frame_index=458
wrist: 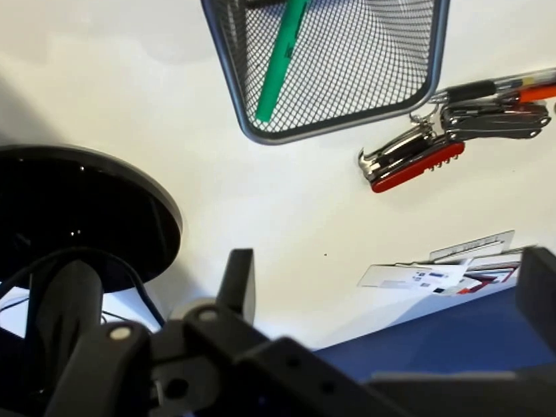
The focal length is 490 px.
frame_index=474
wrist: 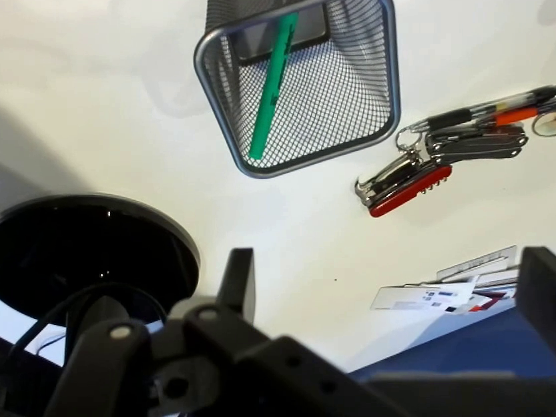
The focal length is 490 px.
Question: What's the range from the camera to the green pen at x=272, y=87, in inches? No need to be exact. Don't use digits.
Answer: twelve inches

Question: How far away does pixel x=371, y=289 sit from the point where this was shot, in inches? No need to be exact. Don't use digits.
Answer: twenty-four inches

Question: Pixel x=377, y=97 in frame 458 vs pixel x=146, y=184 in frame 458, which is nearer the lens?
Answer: pixel x=377, y=97 in frame 458

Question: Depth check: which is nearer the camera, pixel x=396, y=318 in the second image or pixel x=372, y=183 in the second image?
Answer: pixel x=372, y=183 in the second image

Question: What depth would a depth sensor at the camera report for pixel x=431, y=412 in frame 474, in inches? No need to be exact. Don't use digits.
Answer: three inches

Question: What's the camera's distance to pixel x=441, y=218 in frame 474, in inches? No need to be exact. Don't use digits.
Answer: twenty-one inches

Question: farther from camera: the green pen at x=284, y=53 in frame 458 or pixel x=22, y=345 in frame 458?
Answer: pixel x=22, y=345 in frame 458

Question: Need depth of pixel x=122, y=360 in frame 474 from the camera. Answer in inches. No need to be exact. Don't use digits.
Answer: four inches

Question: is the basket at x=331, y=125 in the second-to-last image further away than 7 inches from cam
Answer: yes

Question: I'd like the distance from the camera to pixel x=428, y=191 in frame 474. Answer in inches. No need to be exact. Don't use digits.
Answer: twenty inches

